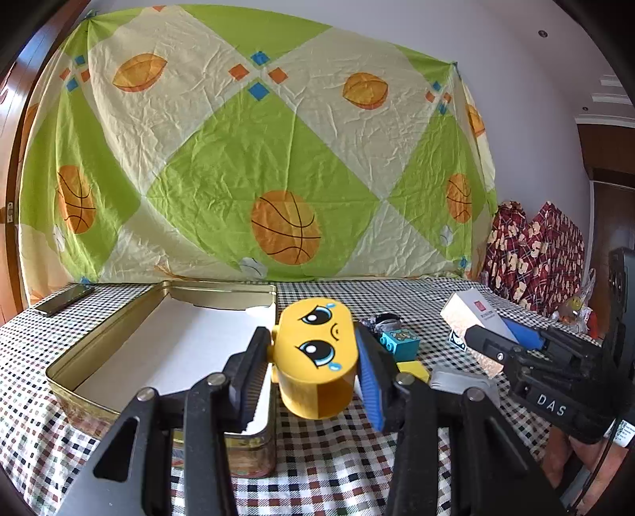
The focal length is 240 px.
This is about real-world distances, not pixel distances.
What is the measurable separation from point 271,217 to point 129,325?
1.126 ft

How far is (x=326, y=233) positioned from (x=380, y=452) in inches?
17.90

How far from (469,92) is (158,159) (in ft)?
3.318

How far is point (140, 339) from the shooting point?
0.798 ft

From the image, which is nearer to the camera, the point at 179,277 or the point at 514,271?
the point at 179,277

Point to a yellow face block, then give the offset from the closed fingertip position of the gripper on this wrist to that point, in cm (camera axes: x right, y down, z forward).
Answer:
(316, 359), offset (0.3, 0.2, -3.3)

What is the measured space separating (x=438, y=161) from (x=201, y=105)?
25.10 inches

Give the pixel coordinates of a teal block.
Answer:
(401,343)

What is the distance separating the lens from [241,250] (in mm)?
496

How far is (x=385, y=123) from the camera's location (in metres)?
0.517

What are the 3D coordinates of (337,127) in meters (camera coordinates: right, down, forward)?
(0.062, -0.332, 0.486)

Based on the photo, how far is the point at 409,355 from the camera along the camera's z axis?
266 millimetres

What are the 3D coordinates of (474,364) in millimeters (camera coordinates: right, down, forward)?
(216, 123, 249)

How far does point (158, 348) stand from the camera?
0.239m

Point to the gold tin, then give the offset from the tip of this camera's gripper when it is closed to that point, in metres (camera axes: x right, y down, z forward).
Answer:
[119,318], offset (-0.230, 0.021, 0.092)

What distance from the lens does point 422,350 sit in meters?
0.297

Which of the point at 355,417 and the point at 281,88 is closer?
the point at 355,417

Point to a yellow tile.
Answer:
(413,369)

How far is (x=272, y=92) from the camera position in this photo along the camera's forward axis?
0.421 meters

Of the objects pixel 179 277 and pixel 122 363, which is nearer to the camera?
pixel 122 363

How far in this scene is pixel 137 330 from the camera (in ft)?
0.851
